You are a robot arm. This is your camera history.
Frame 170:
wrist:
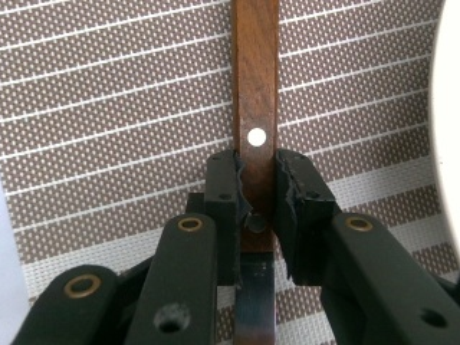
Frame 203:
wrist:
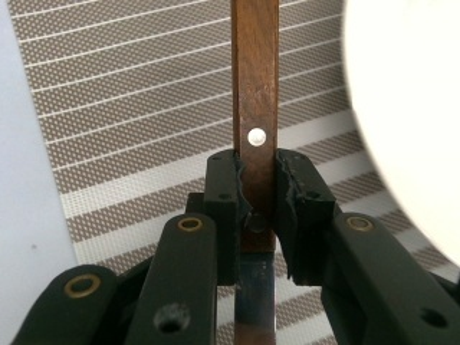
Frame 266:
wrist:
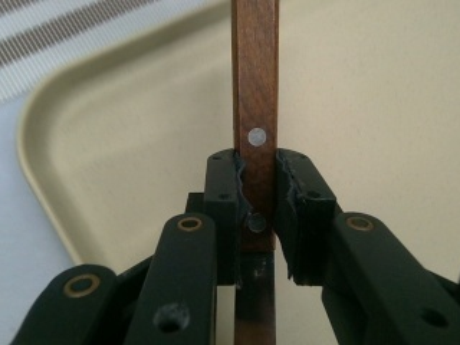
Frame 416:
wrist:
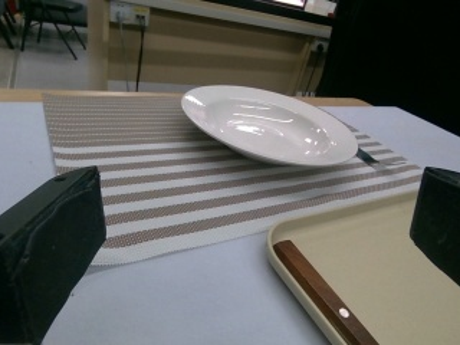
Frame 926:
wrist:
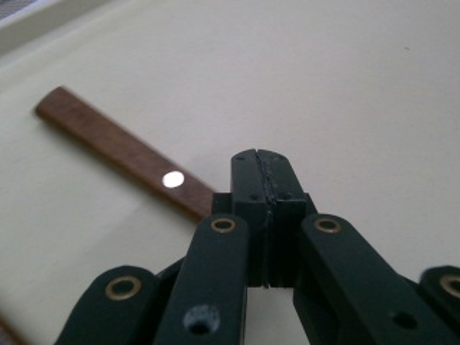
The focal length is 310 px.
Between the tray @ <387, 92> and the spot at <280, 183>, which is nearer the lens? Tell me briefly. The spot at <280, 183> is closest.
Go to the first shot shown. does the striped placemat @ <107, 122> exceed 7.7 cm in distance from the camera yes
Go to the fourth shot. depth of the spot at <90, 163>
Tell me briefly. I'd say 27.4 cm.
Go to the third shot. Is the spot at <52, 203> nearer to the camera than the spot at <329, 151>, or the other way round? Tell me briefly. The spot at <52, 203> sits closer.
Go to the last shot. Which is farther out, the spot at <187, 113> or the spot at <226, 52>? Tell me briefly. The spot at <226, 52> sits farther back.
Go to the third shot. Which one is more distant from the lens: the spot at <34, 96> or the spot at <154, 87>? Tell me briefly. The spot at <154, 87> is farther.
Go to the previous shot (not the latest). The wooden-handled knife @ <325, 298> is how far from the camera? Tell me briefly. Around 19.0 cm.
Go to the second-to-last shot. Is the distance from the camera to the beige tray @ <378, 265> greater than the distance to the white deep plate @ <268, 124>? no
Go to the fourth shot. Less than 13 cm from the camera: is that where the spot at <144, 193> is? no
